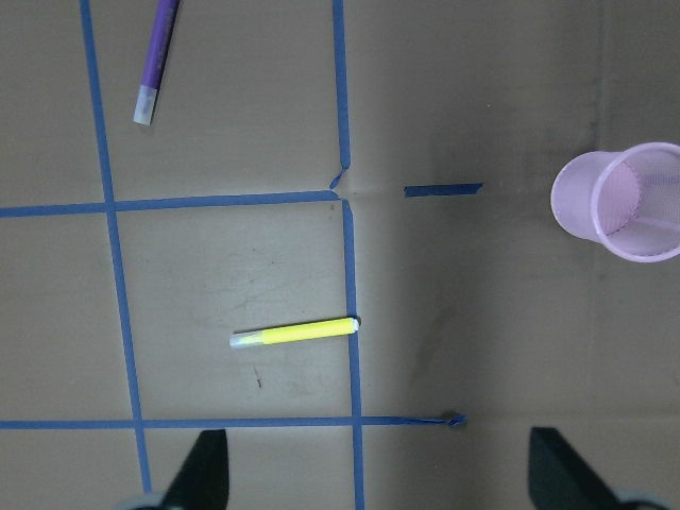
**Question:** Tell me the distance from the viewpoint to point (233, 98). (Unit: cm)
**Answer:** 47.2 cm

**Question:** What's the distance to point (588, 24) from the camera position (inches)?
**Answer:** 17.3 in

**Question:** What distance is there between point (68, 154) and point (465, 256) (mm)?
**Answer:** 409 mm

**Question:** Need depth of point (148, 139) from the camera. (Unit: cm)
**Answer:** 48.4 cm

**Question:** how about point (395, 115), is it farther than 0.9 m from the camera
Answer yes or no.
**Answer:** no

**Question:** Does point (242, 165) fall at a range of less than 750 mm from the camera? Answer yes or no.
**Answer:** yes

